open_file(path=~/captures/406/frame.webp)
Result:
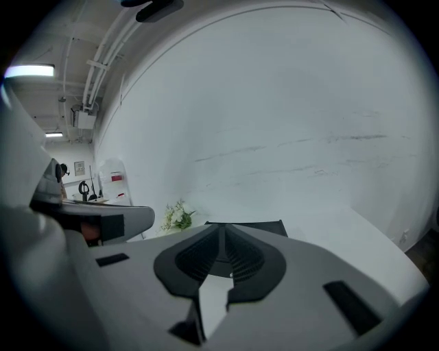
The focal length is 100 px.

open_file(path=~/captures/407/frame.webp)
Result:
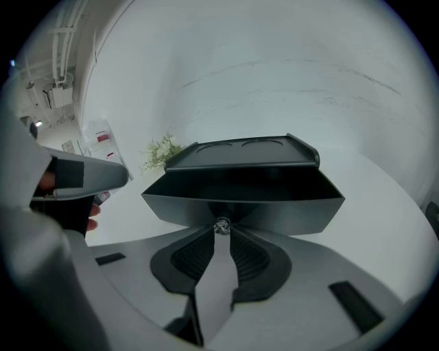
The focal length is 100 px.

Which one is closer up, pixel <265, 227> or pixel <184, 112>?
pixel <265, 227>
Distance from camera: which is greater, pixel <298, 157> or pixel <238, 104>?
pixel <238, 104>
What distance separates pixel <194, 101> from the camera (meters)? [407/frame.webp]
roughly 0.360 m
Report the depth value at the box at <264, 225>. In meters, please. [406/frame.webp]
roughly 0.262 m
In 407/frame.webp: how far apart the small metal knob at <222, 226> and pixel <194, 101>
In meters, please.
roughly 0.448 m
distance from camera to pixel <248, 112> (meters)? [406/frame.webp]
roughly 0.378 m
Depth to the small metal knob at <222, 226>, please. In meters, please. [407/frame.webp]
roughly 0.104 m
